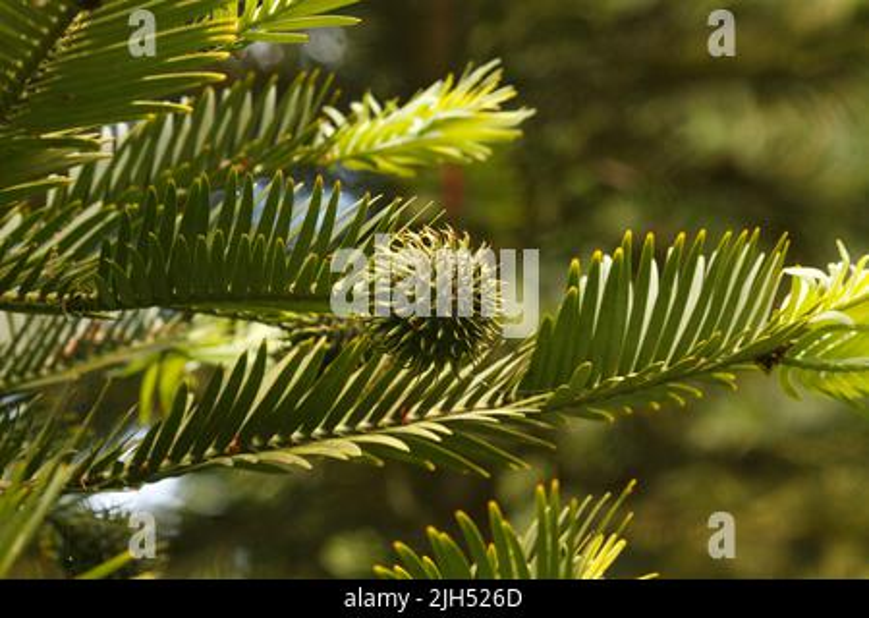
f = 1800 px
Q: Before the grasp: does the spiky green cone fit within a 3cm grip aperture? Yes or no?
A: No.
Q: How far is it from the fern-like frond seen at (x=323, y=420) over to the spiky green cone seen at (x=441, y=292)? Roughly is fine.
A: About 8cm.
Q: how far away is the fern-like frond seen at (x=323, y=420) from the camera in this shot
Roughly is fine.
A: About 86cm.
